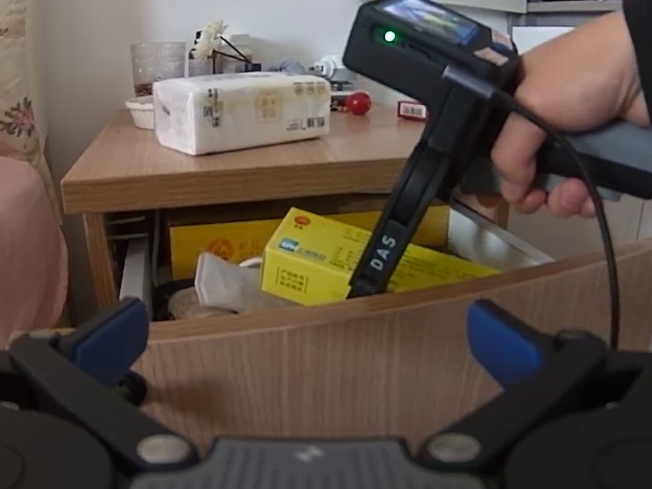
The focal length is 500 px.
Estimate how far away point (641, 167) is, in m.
0.20
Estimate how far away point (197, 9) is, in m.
0.72
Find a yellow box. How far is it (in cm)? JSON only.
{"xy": [237, 242], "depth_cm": 40.6}
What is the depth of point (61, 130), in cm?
70.7
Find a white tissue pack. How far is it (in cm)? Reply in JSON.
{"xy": [248, 109], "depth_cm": 39.2}
